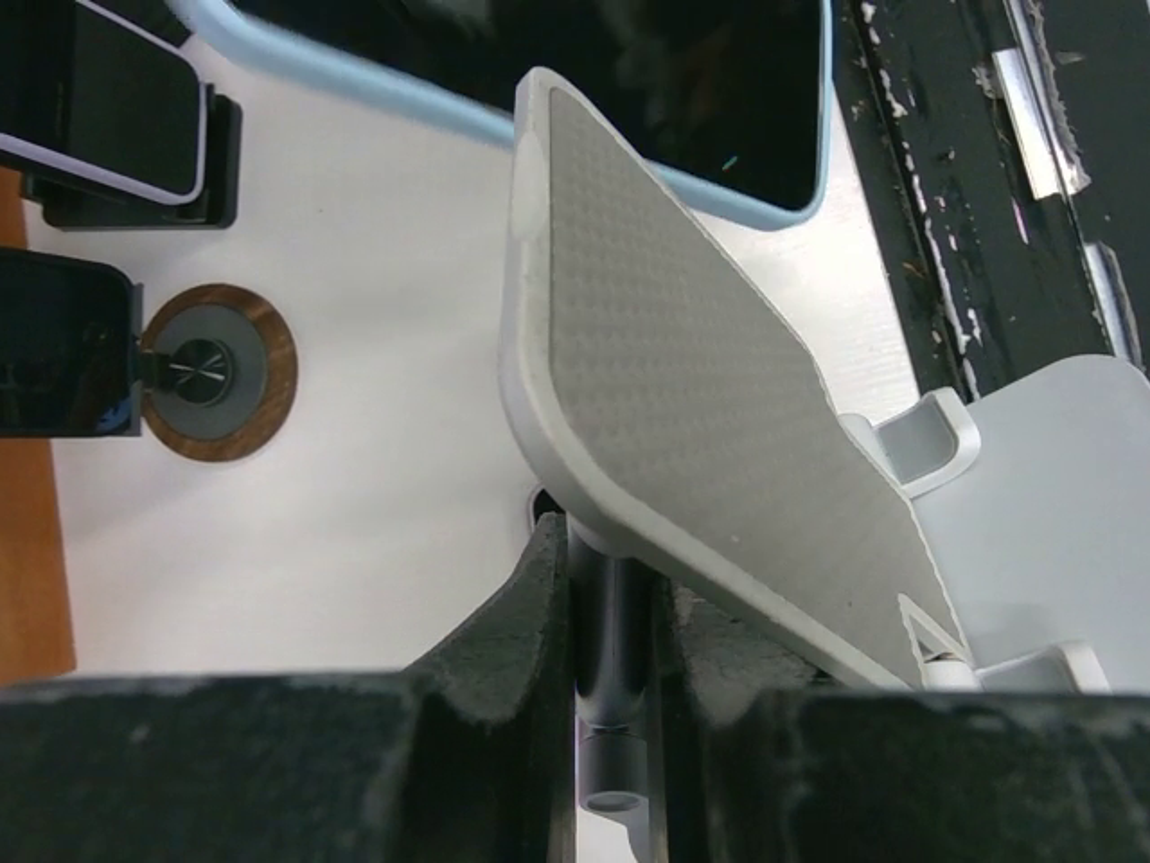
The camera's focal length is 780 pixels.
(1) Which is the far one, the wood-based round stand or the light-blue phone?
A: the wood-based round stand B: the light-blue phone
Solution: A
